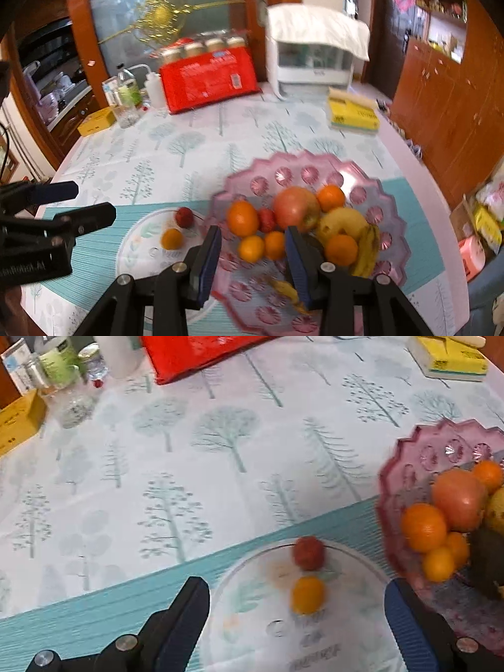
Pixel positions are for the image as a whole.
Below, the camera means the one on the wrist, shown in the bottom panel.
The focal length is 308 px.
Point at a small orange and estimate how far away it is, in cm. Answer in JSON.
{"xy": [307, 595], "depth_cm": 27.0}
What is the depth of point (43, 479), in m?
0.369
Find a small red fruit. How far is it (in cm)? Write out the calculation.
Pixel: (308, 553)
Opposite edges: (309, 536), (309, 571)
Apparent span = 571 - 536 = 35 px
Physical span ~ 3.4 cm
Depth = focal length * physical span / apparent span = 308 * 3.4 / 35 = 29.9 cm
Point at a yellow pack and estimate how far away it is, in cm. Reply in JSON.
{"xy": [449, 356], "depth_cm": 44.1}
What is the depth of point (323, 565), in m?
0.311
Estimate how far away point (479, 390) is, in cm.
47.2
